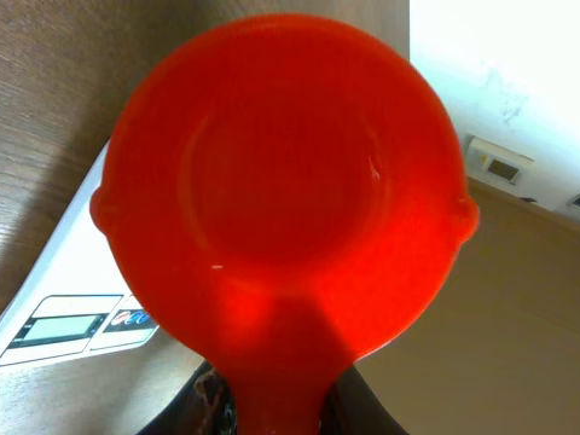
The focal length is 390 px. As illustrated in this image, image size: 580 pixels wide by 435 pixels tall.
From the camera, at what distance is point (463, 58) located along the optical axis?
0.591 meters

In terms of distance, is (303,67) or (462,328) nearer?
(303,67)

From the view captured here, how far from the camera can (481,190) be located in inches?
37.60

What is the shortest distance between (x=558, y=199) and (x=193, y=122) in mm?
975

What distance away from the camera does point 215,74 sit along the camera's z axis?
0.080 m

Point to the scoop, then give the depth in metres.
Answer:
[284, 192], 0.089 metres

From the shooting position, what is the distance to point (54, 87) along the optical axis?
0.195 meters

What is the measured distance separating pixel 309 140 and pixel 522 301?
98.0cm

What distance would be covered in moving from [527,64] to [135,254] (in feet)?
2.008

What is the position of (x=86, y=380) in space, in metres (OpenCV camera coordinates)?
(-0.177, 0.141, 0.337)

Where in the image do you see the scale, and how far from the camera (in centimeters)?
(80, 320), 26.5 centimeters

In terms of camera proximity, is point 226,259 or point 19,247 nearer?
point 226,259

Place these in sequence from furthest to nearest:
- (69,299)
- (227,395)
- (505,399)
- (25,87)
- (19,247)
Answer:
(505,399), (69,299), (19,247), (25,87), (227,395)

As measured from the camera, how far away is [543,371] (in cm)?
85.6

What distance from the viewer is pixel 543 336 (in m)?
0.870

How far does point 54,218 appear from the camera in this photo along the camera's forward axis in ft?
0.761

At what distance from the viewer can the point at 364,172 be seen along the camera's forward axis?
0.291 ft

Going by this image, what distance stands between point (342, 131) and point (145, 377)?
0.426m

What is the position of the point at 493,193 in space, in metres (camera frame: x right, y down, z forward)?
(0.493, -0.057, 0.950)
